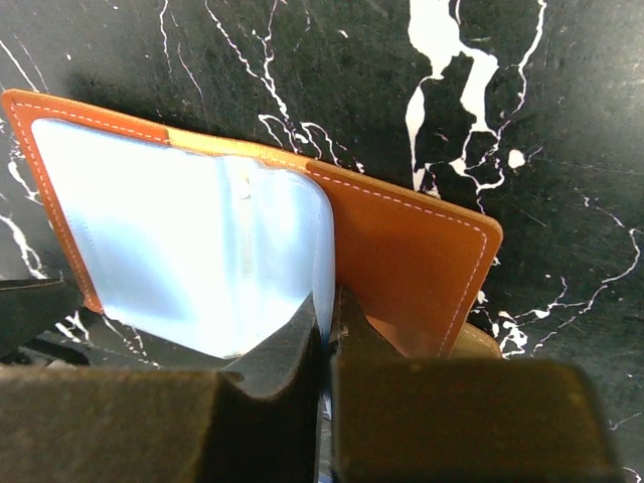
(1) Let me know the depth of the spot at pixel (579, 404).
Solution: 3.1 centimeters
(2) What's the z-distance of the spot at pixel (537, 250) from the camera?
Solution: 11.5 centimeters
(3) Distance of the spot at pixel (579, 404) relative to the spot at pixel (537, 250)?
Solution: 9.4 centimeters
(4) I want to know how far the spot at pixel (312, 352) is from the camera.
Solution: 8.8 centimeters
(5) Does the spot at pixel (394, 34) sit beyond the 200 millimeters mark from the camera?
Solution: no
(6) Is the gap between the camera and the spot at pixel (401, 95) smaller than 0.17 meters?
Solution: yes
